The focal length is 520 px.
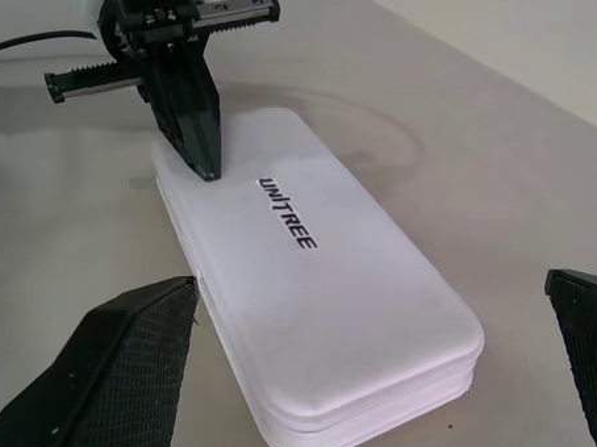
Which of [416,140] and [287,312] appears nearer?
[287,312]

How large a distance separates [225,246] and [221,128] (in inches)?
3.64

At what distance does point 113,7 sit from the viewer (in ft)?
0.830

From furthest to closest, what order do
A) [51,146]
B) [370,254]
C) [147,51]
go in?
[51,146] → [147,51] → [370,254]

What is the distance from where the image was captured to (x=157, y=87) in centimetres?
25.6

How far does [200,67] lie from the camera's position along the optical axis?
263mm

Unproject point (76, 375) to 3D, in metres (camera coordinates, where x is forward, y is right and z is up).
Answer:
(0.064, -0.027, -0.019)

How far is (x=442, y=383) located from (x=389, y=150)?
176mm

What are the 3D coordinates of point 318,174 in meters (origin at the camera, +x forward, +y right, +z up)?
(0.252, 0.010, 0.024)

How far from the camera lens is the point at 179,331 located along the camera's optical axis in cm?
9.3

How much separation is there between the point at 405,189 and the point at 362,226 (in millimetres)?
70

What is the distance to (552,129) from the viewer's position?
33.7 centimetres

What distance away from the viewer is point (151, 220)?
0.867 feet

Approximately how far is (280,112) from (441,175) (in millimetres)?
98

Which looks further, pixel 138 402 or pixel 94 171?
pixel 94 171

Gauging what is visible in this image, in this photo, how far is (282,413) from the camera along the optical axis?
0.156 metres

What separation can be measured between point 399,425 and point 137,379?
128mm

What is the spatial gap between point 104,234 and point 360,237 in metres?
0.126

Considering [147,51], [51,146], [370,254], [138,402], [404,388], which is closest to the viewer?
[138,402]

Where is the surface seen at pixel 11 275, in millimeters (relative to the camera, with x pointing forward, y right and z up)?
(240, -129, -24)

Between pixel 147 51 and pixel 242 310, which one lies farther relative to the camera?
pixel 147 51

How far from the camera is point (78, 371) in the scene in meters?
0.065

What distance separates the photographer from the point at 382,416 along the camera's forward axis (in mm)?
164
